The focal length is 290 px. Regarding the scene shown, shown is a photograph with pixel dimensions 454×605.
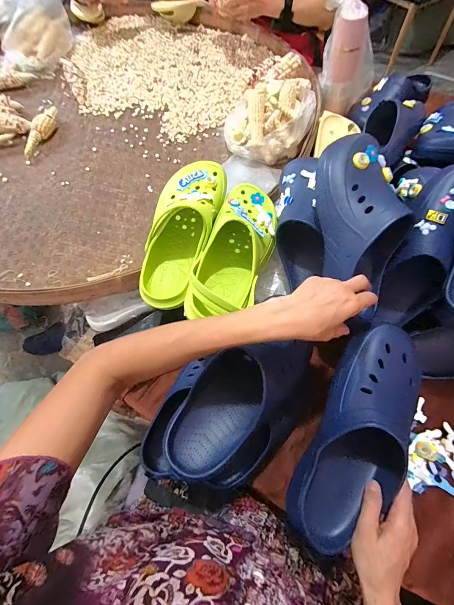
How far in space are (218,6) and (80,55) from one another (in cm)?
53.1

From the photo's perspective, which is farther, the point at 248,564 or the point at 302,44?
the point at 302,44

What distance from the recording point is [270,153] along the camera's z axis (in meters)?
0.714

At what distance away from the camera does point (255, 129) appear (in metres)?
0.725

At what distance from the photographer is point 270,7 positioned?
2.762 ft

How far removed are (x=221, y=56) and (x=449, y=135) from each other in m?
0.776

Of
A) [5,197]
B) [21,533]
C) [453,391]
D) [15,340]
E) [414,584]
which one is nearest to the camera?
[21,533]

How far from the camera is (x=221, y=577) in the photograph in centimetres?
24.8

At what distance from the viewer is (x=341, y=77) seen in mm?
754

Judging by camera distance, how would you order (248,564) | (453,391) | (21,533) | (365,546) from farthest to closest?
1. (453,391)
2. (365,546)
3. (248,564)
4. (21,533)

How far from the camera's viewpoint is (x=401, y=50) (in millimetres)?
1940

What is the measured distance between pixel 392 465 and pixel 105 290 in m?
0.536

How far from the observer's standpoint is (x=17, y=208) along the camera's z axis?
29.92 inches

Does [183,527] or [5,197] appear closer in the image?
[183,527]

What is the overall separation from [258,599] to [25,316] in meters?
1.503

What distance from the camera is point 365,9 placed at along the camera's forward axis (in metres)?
0.645

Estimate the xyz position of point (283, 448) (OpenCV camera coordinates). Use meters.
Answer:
(0.097, 0.252, 0.508)

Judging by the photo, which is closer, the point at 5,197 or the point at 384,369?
the point at 384,369

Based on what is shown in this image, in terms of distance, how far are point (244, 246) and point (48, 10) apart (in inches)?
46.03

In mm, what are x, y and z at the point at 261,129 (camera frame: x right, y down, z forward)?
(84, -425, 722)

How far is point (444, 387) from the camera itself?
1.705ft

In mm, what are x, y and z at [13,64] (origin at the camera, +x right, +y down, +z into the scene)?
(-729, -815, 1006)

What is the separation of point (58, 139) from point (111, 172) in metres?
0.246
